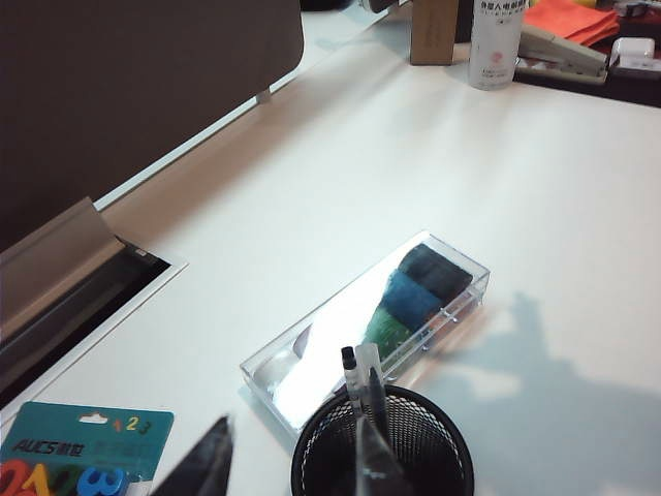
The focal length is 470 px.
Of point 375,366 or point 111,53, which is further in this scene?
point 111,53

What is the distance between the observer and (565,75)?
67.7 centimetres

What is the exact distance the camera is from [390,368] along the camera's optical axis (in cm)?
35.4

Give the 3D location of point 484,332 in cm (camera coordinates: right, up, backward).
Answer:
(12.4, -7.0, -39.9)

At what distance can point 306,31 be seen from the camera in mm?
902

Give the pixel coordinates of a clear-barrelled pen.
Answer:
(360, 381)

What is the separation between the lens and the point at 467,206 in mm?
512

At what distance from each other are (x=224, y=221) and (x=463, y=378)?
30.5 centimetres

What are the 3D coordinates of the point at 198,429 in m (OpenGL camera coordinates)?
(-0.107, -0.137, -0.358)

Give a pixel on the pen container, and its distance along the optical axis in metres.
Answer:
(434, 455), 0.267 metres

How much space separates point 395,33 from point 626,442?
2.497 feet

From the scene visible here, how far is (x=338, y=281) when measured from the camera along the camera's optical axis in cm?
45.1

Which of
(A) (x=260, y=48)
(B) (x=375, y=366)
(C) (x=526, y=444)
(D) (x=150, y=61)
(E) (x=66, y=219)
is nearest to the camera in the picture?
(B) (x=375, y=366)

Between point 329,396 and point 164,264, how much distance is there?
249 mm

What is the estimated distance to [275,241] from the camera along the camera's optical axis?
1.629ft

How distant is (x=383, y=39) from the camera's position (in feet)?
2.772

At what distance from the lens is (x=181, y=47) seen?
1.790 feet

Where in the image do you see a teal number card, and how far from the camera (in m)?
(84, 450), 0.352 m

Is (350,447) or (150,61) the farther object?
(150,61)

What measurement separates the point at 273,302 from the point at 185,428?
130 millimetres
